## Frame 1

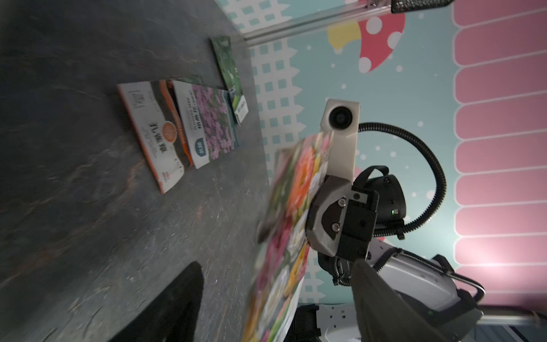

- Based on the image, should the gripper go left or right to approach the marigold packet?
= left
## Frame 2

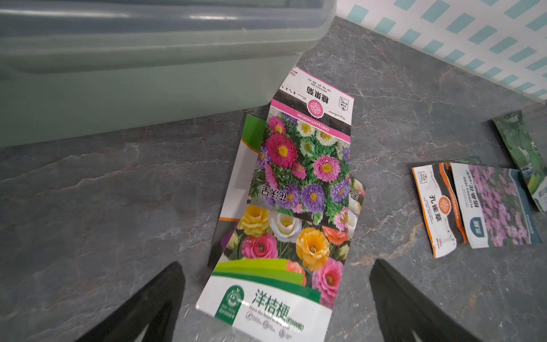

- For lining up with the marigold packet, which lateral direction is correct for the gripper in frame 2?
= right
